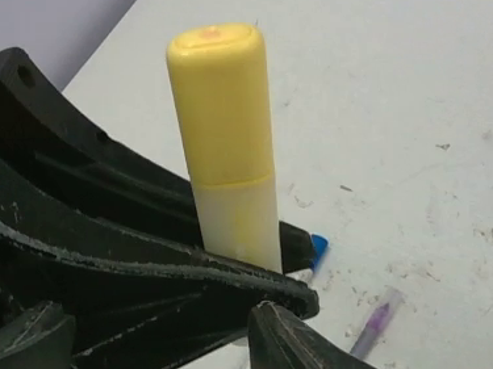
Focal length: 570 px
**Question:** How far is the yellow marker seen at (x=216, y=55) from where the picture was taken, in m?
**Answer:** 0.130m.

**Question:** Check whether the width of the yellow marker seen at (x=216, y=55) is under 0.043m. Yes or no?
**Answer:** Yes.

